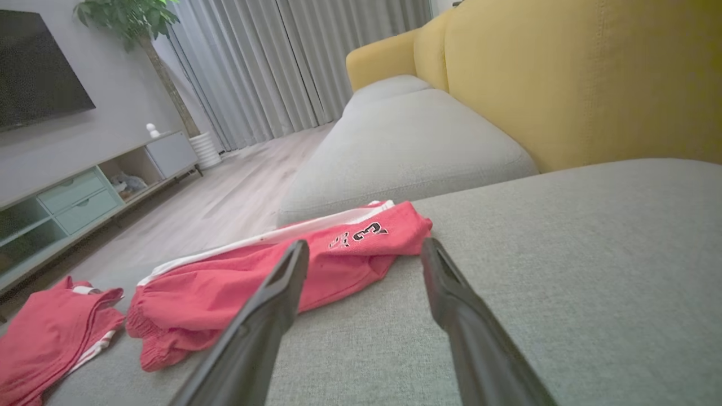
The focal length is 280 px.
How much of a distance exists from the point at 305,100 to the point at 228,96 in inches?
38.77

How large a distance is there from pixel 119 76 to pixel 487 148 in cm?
342.7

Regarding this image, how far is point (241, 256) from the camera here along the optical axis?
29.1cm

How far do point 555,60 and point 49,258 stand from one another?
96.58 inches

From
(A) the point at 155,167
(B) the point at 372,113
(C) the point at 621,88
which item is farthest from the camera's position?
(A) the point at 155,167

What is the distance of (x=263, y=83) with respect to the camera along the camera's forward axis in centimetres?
336.2

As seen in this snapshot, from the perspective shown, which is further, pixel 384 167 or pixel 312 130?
pixel 312 130

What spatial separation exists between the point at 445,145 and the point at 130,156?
9.126ft

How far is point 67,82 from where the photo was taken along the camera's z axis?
196.6 cm

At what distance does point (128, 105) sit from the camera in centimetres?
255.8

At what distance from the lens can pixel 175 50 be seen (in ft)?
10.576

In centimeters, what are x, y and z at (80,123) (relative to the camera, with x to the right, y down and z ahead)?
(-223.1, -81.5, 210.7)

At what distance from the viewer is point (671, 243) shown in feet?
0.683

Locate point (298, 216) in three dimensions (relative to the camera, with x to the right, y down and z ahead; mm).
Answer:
(-133, -18, 588)

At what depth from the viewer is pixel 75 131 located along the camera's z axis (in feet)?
6.734

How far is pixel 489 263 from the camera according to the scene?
9.44 inches

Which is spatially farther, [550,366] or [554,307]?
[554,307]

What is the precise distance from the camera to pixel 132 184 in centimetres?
228.0

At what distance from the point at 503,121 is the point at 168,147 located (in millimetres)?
2780

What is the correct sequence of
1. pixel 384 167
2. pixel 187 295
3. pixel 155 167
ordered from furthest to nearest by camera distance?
1. pixel 155 167
2. pixel 384 167
3. pixel 187 295

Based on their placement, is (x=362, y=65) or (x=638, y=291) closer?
(x=638, y=291)

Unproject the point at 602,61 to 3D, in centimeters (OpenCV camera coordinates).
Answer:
(35.8, -24.4, 39.5)

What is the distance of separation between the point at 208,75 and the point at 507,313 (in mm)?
4182
